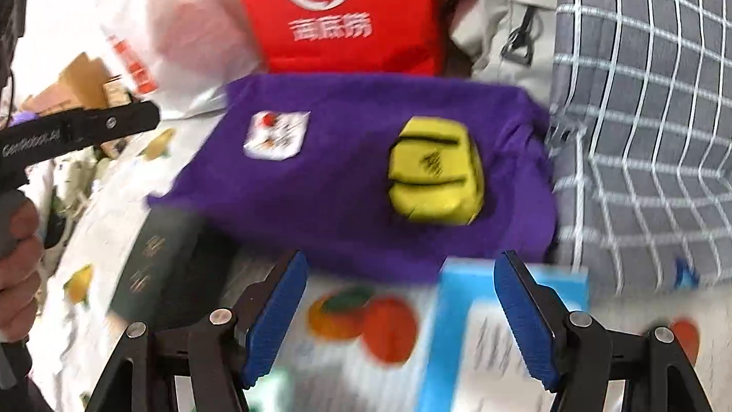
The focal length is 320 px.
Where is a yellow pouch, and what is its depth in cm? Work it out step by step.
Position in the image: (435, 168)
Endpoints: (389, 168), (482, 173)
Size in pixels = √((482 − 389)² + (173 − 168)²) = 93 px
Real size ≈ 7.8 cm
Distance = focal length × real size / size in pixels = 320 × 7.8 / 93 = 26.8 cm
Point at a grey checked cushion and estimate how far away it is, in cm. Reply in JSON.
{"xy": [651, 55], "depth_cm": 19.7}
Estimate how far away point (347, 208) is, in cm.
26.5
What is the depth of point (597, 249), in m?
0.188
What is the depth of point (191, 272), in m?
0.187
